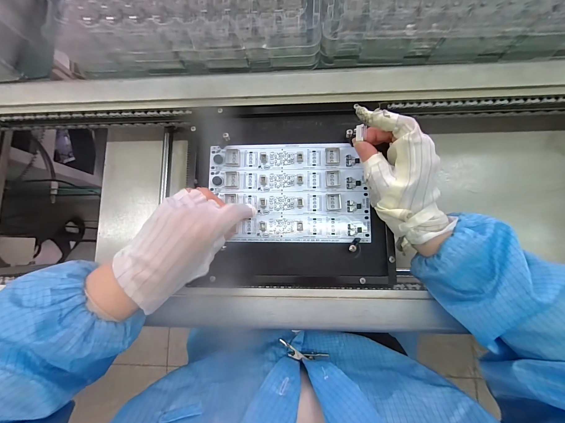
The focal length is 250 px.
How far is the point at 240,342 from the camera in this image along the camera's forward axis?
335mm

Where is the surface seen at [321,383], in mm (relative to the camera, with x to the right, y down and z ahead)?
(38, 168, 243)

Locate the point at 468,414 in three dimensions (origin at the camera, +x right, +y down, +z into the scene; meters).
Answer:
(0.158, 0.173, 0.211)

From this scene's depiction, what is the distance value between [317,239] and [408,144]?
0.147 metres

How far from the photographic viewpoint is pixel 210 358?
293 millimetres

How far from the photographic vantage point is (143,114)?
1.185 ft

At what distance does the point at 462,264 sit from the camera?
24.1 centimetres

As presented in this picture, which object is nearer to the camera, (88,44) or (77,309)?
(77,309)

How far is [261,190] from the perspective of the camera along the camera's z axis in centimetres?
32.7

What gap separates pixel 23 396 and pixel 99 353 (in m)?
0.069

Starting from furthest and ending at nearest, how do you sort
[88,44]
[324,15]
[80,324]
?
1. [88,44]
2. [324,15]
3. [80,324]

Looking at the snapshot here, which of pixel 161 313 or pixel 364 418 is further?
pixel 161 313

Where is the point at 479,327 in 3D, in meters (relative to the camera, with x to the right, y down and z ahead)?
(0.180, 0.107, 0.227)

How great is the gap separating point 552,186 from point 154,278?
612 mm

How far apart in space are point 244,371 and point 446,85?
415 millimetres

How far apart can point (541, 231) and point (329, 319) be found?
1.355 ft

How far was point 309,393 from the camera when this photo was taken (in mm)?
244

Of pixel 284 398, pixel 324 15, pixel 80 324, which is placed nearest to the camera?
pixel 80 324

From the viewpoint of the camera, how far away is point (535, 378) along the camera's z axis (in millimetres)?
221

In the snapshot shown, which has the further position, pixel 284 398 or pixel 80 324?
pixel 284 398

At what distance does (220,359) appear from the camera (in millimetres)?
290

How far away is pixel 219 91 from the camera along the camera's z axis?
346 millimetres

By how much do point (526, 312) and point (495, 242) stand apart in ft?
0.206
